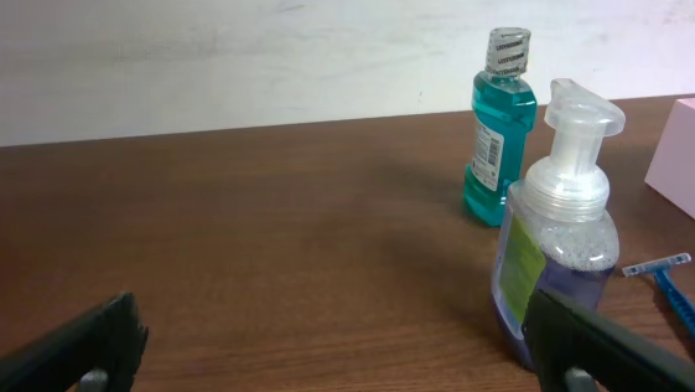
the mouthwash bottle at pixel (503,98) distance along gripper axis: 0.253 meters.
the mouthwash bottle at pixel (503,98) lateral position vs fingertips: 0.137 meters right.
